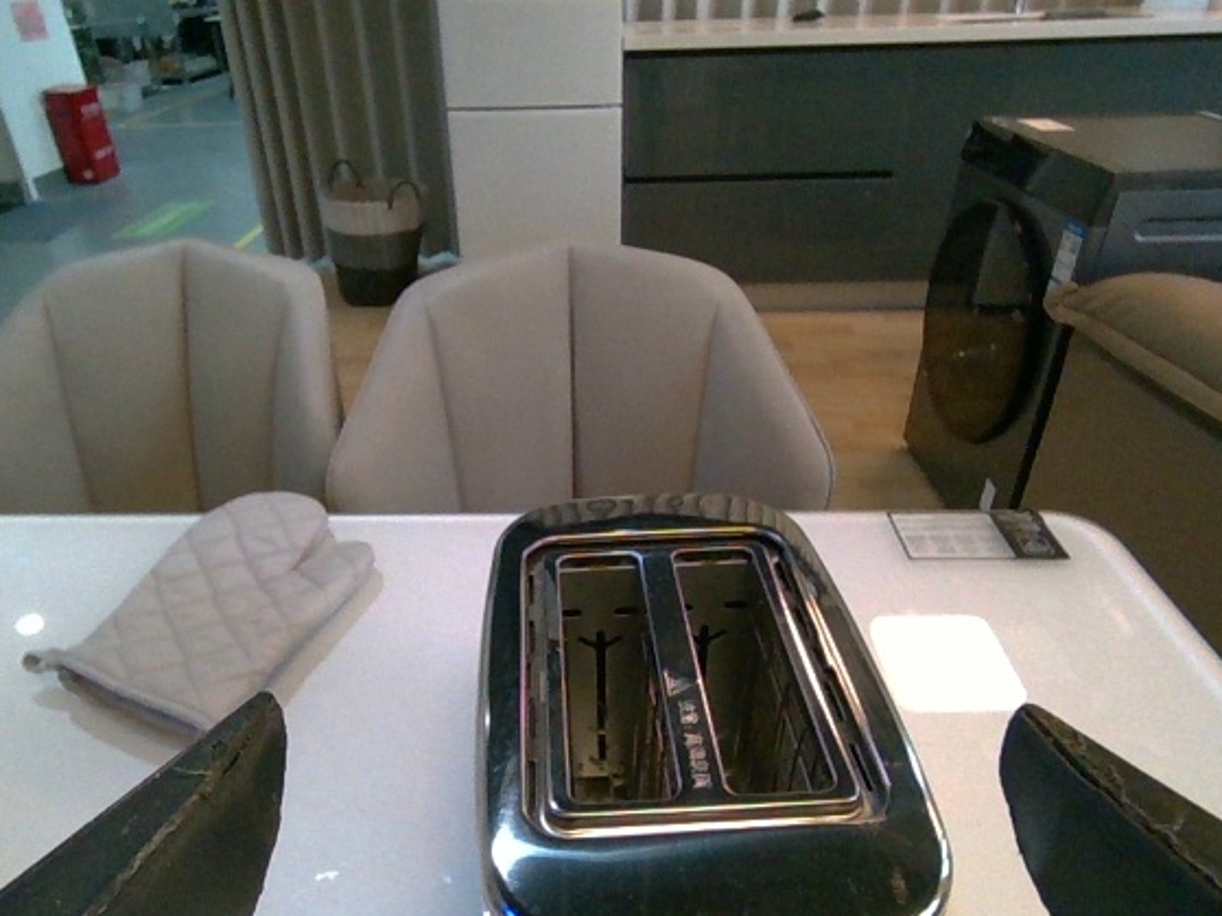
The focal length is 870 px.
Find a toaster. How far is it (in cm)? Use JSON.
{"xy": [711, 873], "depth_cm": 26.0}
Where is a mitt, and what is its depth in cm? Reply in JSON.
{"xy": [210, 604], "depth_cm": 63.6}
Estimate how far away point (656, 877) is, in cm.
25.9
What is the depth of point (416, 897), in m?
0.467
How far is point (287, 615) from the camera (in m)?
0.624
